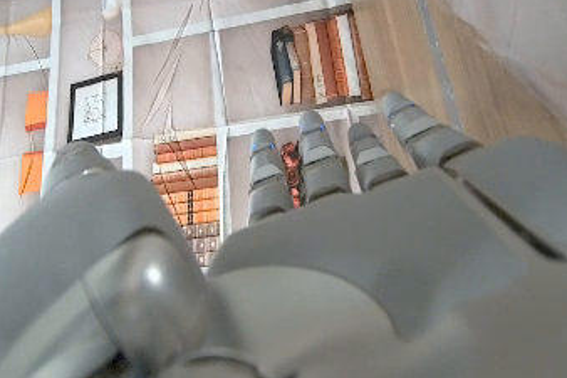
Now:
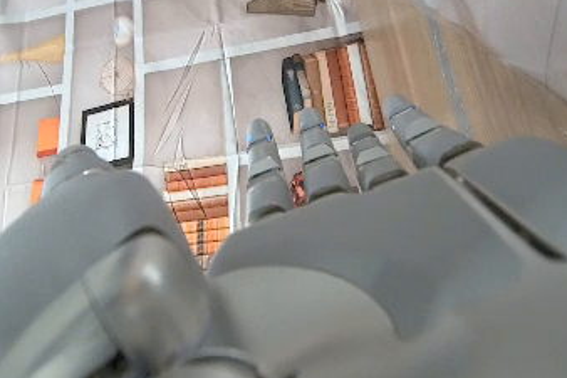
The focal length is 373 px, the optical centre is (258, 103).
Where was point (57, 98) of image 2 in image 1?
[45, 72]
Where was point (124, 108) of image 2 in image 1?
[113, 81]
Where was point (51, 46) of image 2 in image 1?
[38, 19]
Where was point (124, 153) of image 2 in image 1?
[113, 126]
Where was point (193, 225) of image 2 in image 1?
[183, 196]
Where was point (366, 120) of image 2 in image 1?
[355, 91]
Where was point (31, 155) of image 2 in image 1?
[19, 129]
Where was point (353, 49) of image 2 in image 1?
[342, 20]
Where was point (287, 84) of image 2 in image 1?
[276, 56]
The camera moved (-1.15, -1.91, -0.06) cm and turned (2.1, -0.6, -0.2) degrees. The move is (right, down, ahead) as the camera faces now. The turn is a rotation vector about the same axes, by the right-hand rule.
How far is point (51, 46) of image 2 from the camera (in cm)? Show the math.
Same point in image 1: (38, 19)
Lens distortion: small, but non-square pixels can throw off triangulation
Depth ≈ 71.1 cm
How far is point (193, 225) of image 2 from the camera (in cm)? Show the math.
Same point in image 1: (183, 196)
Lens distortion: small, but non-square pixels can throw off triangulation
Depth ≈ 55.8 cm
